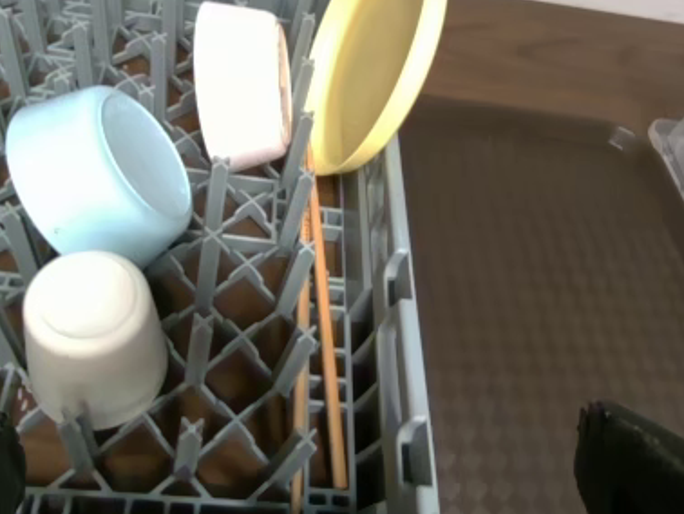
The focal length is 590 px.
[INFO] the cup at pixel x=95, y=160 along-axis offset from the gripper tips: 22 centimetres
[INFO] the cup at pixel x=95, y=160 horizontal side vs hand: left
